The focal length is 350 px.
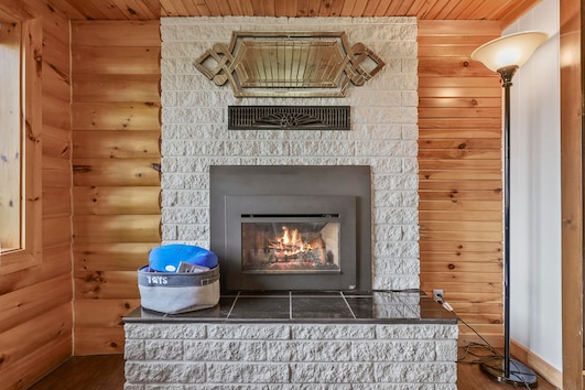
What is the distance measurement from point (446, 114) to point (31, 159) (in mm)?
2577

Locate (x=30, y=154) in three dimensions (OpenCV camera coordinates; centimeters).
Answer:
(-146, -22, 192)

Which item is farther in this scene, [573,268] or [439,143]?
[439,143]

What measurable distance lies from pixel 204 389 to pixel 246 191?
44.4 inches

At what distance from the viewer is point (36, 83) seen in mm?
1967

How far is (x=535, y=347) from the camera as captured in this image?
83.3 inches

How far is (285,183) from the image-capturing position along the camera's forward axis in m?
2.27

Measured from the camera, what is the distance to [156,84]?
7.57ft

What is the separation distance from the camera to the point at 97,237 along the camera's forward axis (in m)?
2.31

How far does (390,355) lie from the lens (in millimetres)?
1805

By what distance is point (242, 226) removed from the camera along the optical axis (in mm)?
2267

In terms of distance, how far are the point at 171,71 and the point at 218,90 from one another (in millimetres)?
337

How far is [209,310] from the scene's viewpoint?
190 centimetres

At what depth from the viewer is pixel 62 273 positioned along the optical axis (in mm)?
2193

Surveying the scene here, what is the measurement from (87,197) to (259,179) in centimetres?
115

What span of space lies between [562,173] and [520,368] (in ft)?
3.75

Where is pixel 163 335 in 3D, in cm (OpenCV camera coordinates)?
(-66, 71, 178)

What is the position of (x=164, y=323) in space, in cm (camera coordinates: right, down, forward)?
(-65, 65, 178)

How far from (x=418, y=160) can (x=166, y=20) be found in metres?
1.89

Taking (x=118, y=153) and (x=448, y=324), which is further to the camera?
(x=118, y=153)

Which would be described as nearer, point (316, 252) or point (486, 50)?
point (486, 50)
